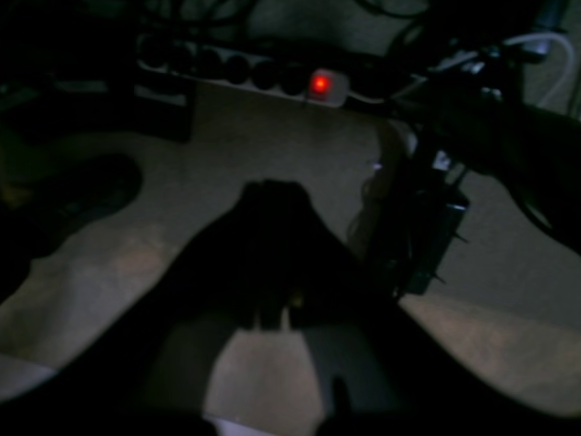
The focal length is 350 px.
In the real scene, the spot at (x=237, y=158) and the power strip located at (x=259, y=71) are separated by 0.182m, point to point.
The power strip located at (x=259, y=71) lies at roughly 0.500m from the camera.
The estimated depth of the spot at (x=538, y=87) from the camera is 0.550m.
